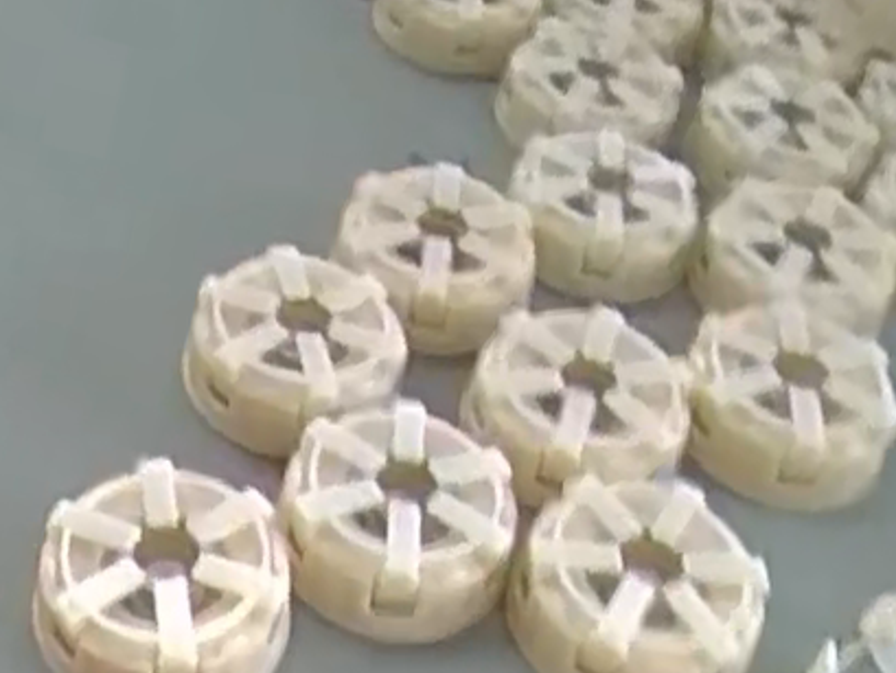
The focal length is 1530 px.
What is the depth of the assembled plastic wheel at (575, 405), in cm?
44.2
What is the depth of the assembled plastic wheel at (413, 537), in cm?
41.0
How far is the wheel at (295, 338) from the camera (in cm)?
44.8
